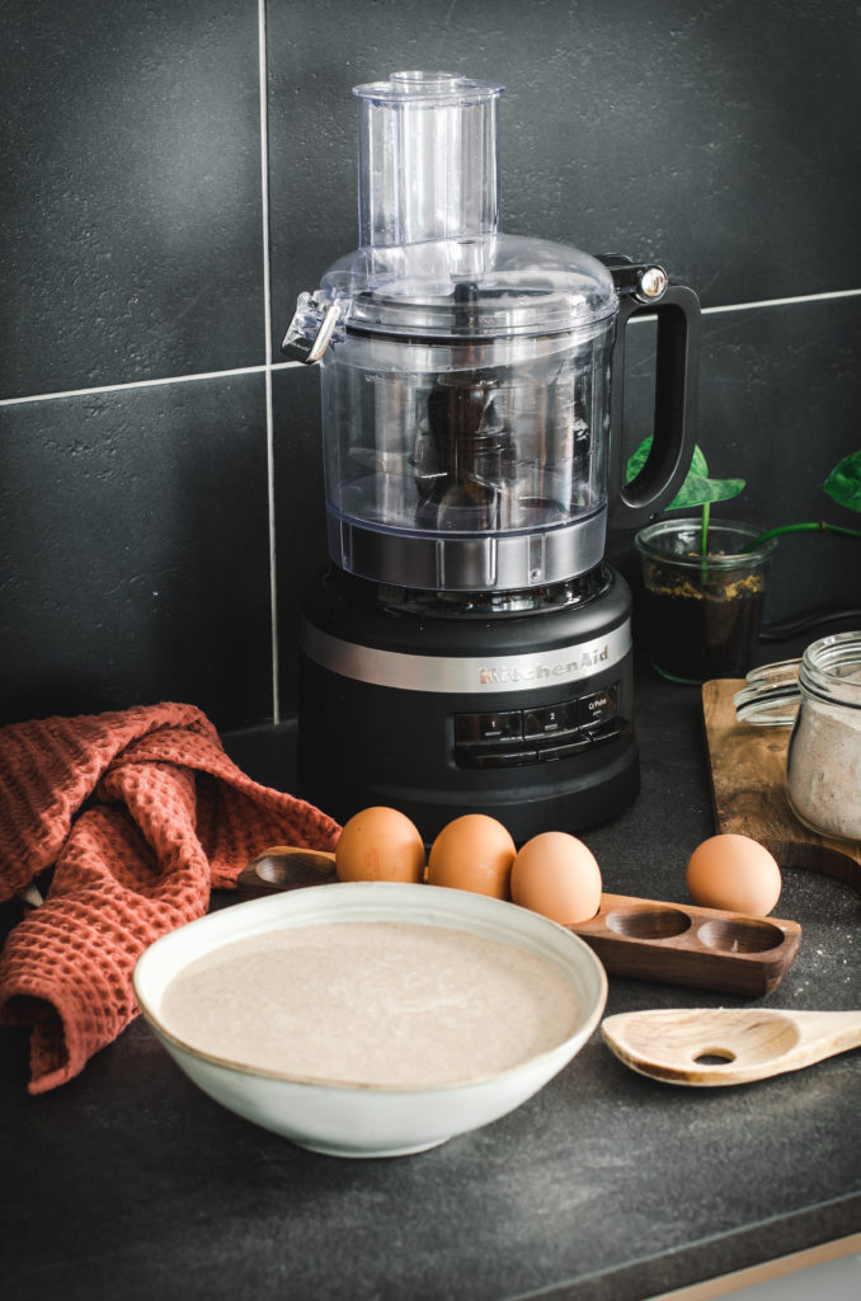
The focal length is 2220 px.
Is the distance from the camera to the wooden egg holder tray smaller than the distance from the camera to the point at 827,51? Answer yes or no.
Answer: yes
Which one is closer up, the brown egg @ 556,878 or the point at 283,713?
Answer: In this photo, of the brown egg @ 556,878 and the point at 283,713, the one closer to the camera is the brown egg @ 556,878.
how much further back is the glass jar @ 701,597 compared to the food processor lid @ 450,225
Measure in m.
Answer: Compared with the food processor lid @ 450,225, the glass jar @ 701,597 is farther from the lens by 0.20m.
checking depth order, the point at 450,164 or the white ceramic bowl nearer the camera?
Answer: Of the two, the point at 450,164 and the white ceramic bowl, the one nearest the camera is the white ceramic bowl.
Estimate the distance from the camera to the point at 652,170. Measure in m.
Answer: The point at 652,170 lies at roughly 1.38m from the camera.
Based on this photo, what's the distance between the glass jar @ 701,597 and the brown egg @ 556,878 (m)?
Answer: Taking depth into account, the glass jar @ 701,597 and the brown egg @ 556,878 are 0.39m apart.
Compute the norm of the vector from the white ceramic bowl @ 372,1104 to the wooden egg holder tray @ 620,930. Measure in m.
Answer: Straight-line distance, the white ceramic bowl @ 372,1104 to the wooden egg holder tray @ 620,930: 0.22m.
